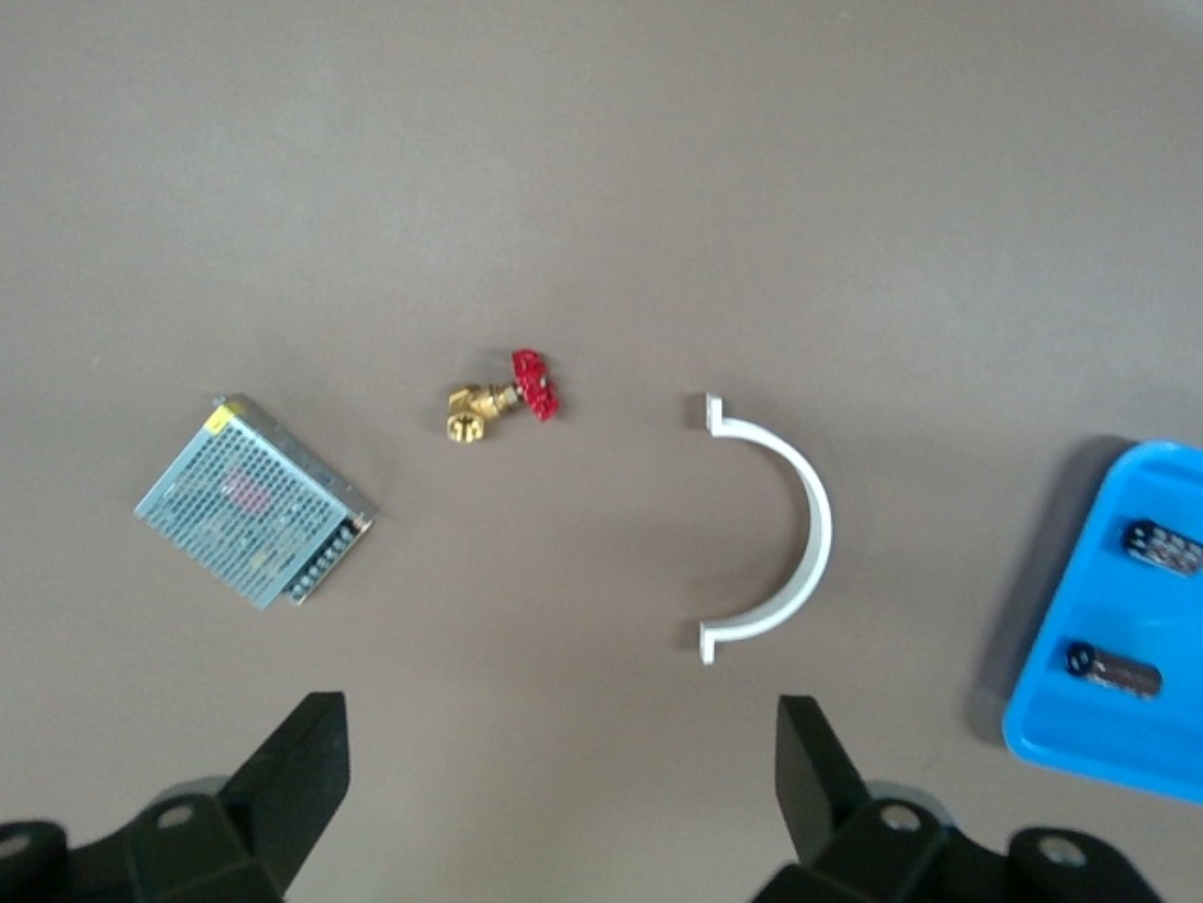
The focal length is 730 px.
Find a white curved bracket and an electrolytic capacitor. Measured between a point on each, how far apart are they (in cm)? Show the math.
White curved bracket: pixel (786, 601), depth: about 53.7 cm
Electrolytic capacitor: pixel (1117, 672), depth: about 55.7 cm
Difference across the image: about 26.8 cm
Depth difference = 55.7 - 53.7 = 2.0 cm
Distance = sqrt(difference across the image^2 + depth difference^2) = sqrt(26.8^2 + 2.0^2) = 26.9 cm
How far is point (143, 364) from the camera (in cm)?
50.5
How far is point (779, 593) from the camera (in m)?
0.551
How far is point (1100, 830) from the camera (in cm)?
61.9
